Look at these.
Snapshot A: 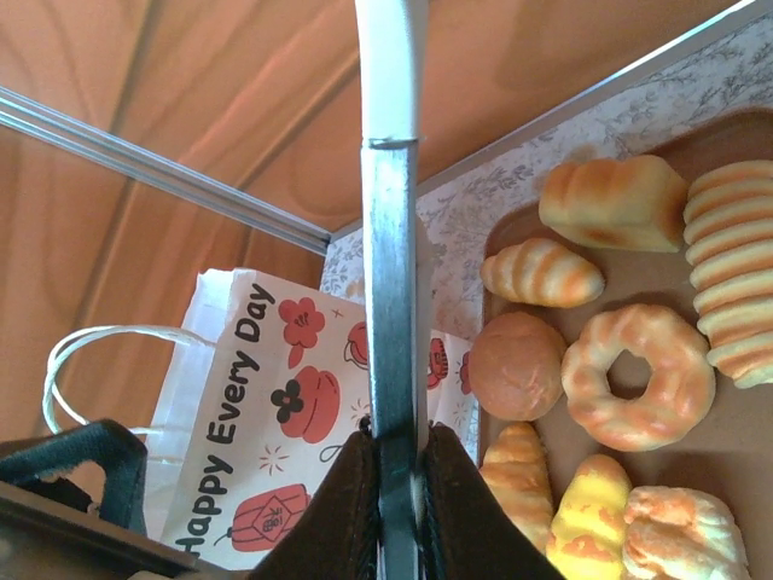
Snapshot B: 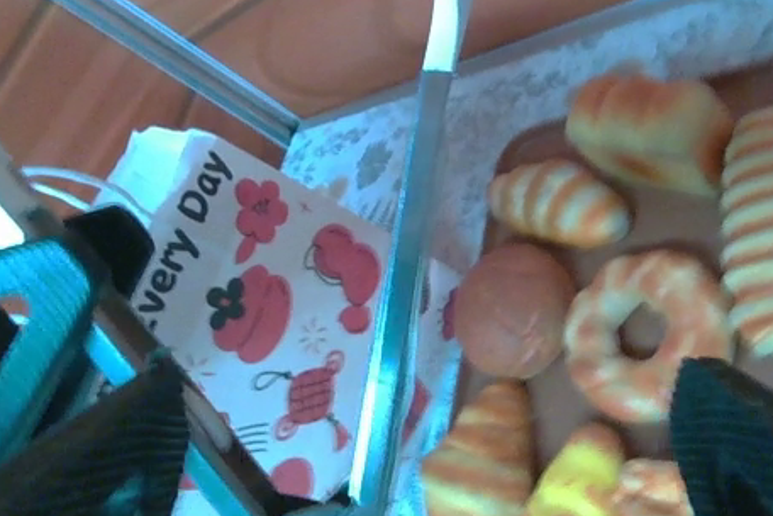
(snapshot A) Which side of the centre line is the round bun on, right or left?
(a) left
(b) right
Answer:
(b) right
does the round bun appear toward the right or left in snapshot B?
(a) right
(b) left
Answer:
(a) right
